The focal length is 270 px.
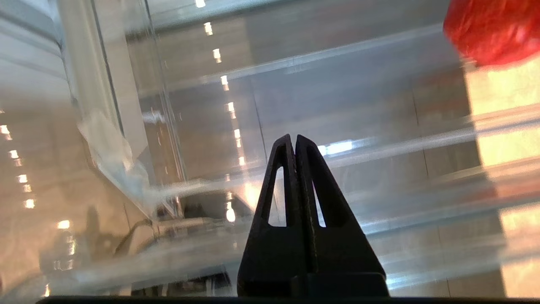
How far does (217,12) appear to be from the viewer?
0.29 metres

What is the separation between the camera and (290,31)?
30.1 centimetres

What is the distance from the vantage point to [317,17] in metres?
0.29

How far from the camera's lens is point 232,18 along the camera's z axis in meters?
0.30

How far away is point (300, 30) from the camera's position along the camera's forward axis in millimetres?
300

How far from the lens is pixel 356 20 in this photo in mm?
293

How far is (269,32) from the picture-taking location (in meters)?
0.30

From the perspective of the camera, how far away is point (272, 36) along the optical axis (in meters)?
0.30
